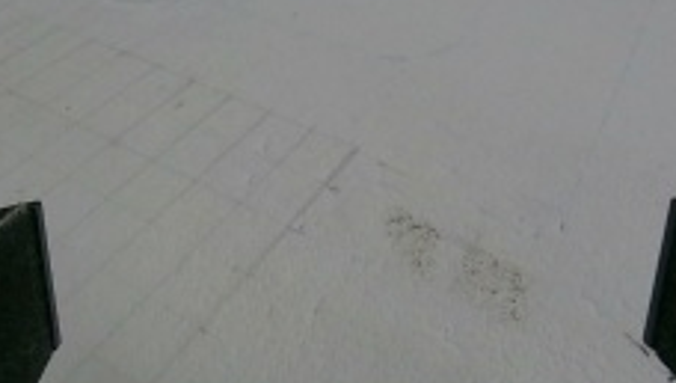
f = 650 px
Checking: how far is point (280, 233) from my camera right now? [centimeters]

21.1

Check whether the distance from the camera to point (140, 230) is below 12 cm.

No.

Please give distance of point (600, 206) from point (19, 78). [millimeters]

233

